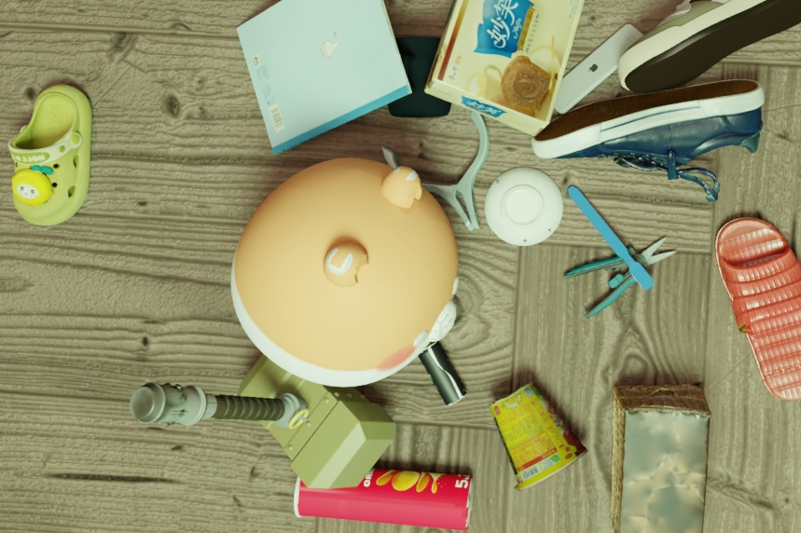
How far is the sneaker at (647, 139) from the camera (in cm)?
108.0
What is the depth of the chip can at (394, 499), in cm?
110.7
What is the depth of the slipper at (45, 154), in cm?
112.4
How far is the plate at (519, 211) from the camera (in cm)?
111.6
